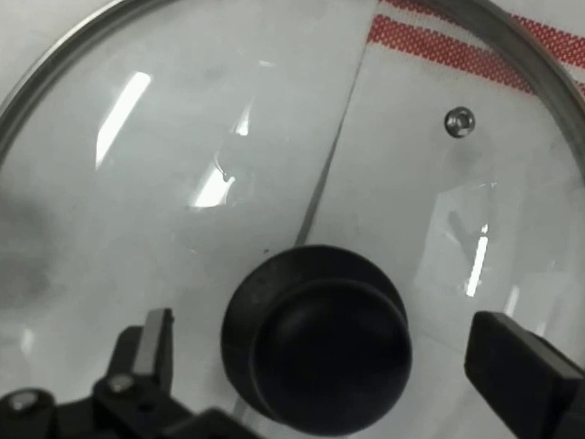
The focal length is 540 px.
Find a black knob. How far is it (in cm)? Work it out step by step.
Pixel: (315, 330)
Edge pixels: (222, 340), (410, 340)
Span in pixels = 410 - 222 = 188 px
Physical span ≈ 6.0 cm
Depth = focal length · physical span / span in pixels = 540 · 6.0 / 188 = 17.2 cm
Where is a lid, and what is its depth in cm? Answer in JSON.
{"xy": [302, 169], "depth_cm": 20.1}
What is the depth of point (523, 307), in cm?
21.2
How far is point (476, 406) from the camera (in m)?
0.218
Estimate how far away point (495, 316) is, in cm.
15.1
